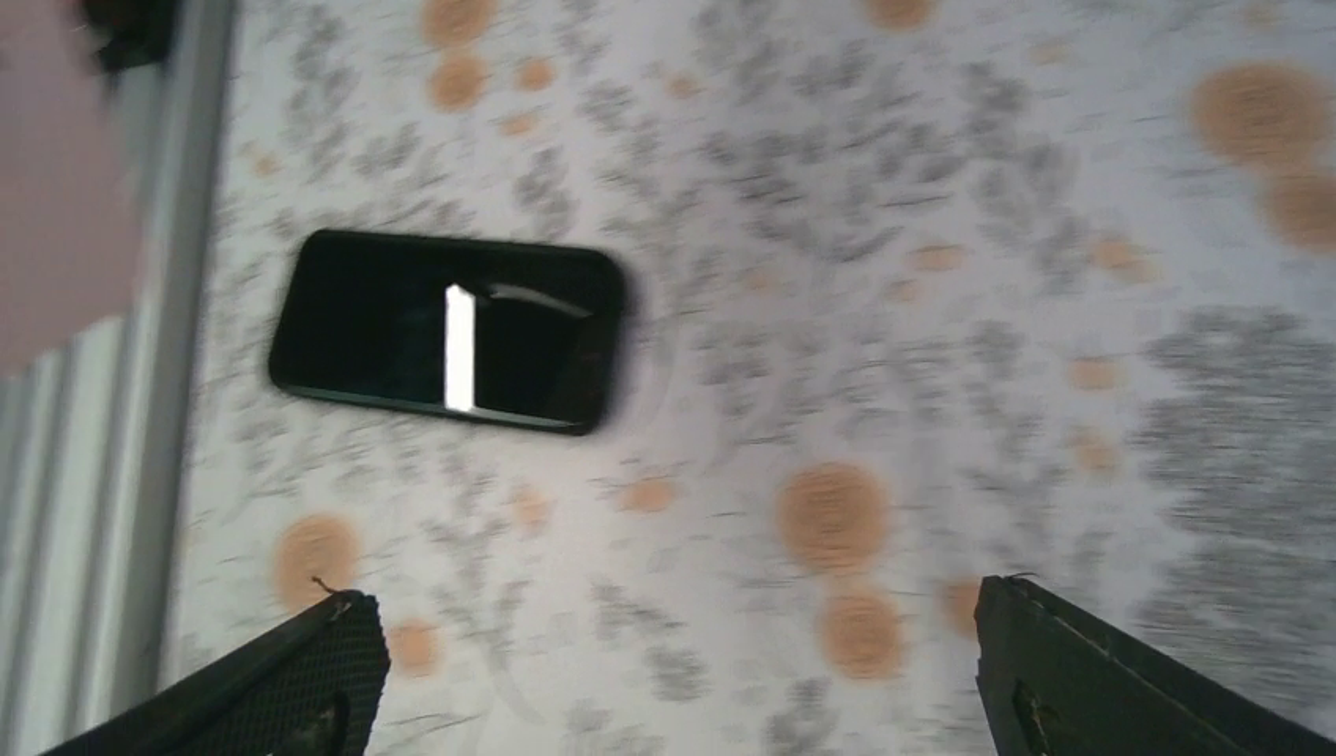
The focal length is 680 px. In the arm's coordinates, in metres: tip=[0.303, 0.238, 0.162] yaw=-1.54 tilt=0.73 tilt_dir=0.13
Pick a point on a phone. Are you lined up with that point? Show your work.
Phone: at (460, 329)
Going straight down, the gripper lands at: (729, 598)
Offset right in the image ≈ -0.106 m
Offset up in the image ≈ 0.104 m
Image right, in the arm's axes = (cos(yaw), sin(yaw)) = (cos(-1.54), sin(-1.54)) = (0.031, -1.000)
Image up, in the arm's axes = (-sin(yaw), cos(yaw)) = (1.000, 0.031)
Move = offset right × image right + offset up × image up = -0.106 × (0.031, -1.000) + 0.104 × (1.000, 0.031) = (0.101, 0.109) m
Goal = tip + move = (0.303, 0.238) + (0.101, 0.109) = (0.404, 0.347) m
Distance to move = √(0.101² + 0.109²) = 0.149 m
Lined up (within 0.02 m)? 0.149 ≥ 0.02, so no
